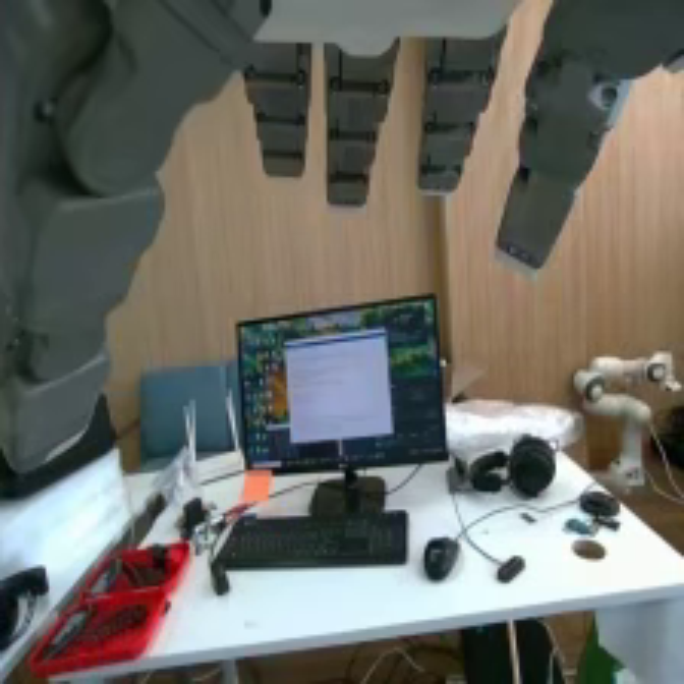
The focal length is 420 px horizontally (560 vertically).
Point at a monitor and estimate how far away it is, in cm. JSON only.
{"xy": [340, 386], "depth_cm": 110.3}
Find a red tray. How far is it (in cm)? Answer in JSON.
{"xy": [114, 609], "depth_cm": 85.1}
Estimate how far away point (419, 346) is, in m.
1.070
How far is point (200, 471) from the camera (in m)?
1.419
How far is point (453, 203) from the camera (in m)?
2.456
